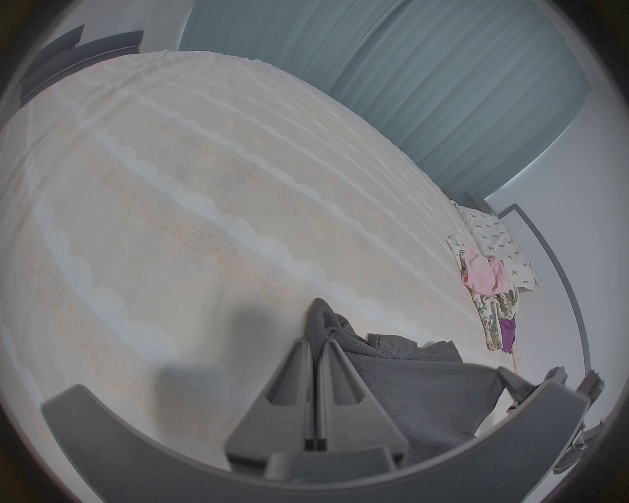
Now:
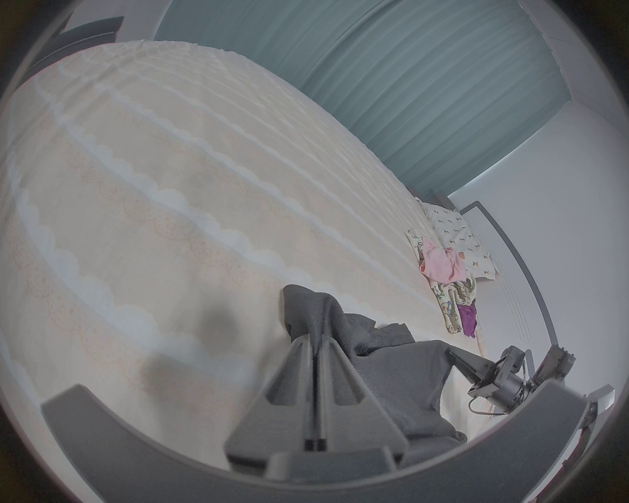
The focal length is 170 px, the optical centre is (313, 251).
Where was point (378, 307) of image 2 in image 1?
[424, 324]
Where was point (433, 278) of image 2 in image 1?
[476, 289]
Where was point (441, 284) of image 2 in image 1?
[484, 296]
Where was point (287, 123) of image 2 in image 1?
[319, 125]
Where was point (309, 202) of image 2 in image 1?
[350, 207]
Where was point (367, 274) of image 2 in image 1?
[413, 287]
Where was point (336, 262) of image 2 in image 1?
[382, 274]
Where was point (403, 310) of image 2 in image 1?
[448, 327]
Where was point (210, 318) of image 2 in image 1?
[241, 342]
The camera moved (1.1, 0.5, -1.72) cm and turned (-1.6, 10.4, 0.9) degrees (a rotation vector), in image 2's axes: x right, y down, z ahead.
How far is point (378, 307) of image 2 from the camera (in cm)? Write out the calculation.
In image 1: (424, 324)
Lens distortion: too large to triangulate
Depth by eye ≈ 19.0 cm
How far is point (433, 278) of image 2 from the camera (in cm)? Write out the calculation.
In image 1: (476, 289)
Lens distortion: too large to triangulate
Depth by eye ≈ 36.0 cm
